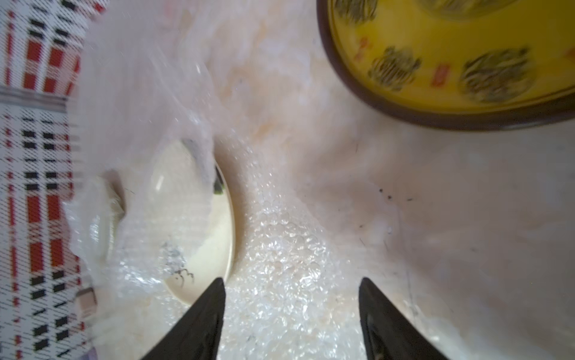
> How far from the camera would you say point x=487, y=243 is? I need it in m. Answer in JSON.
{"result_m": 0.091}
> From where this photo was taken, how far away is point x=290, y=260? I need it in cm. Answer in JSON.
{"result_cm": 14.8}
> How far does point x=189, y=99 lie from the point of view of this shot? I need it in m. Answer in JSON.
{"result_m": 0.218}
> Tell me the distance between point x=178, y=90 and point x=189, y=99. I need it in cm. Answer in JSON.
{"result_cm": 2.7}
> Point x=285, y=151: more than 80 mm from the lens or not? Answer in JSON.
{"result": true}
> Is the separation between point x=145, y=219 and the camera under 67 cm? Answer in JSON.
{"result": true}
